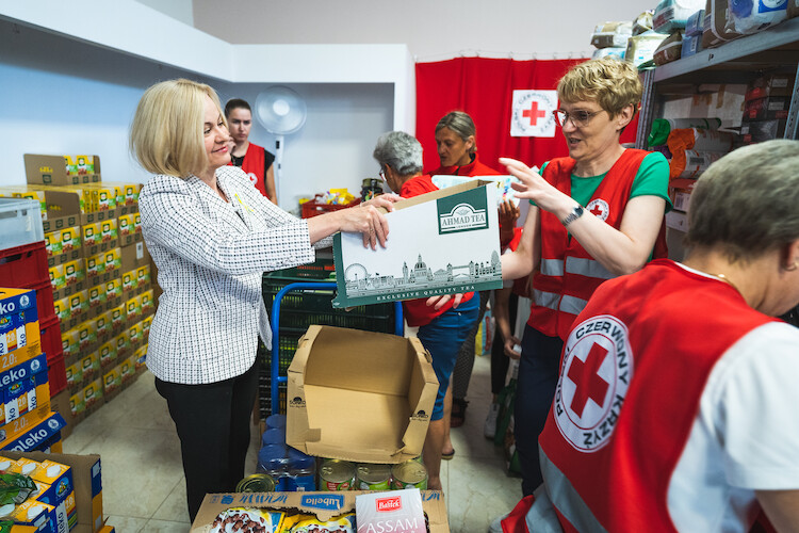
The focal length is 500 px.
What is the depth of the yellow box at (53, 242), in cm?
260.9
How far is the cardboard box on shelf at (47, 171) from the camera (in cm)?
302.1
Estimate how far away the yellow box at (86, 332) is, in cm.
292.0
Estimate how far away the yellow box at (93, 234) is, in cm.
289.6
